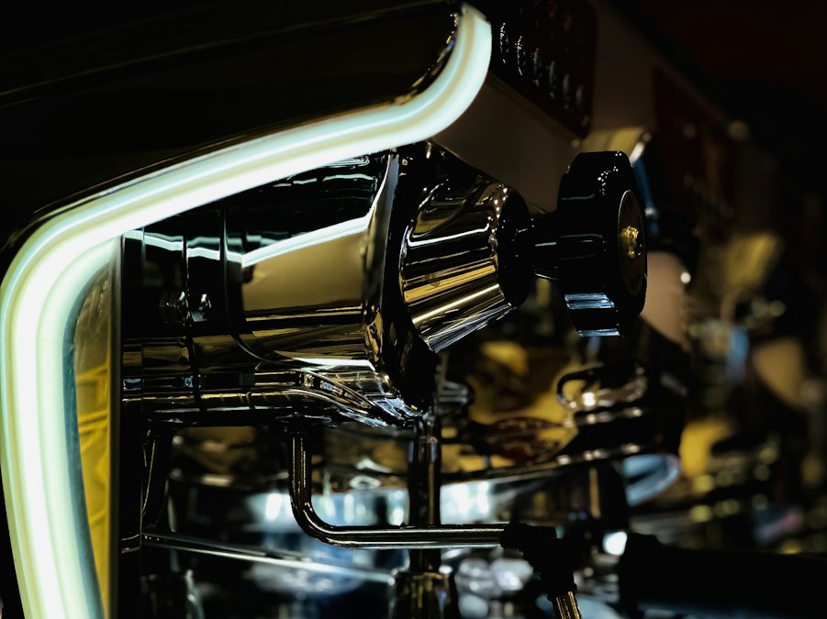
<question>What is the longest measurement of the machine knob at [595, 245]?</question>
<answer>Around 65 millimetres</answer>
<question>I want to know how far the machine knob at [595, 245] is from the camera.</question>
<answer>Around 809 millimetres</answer>
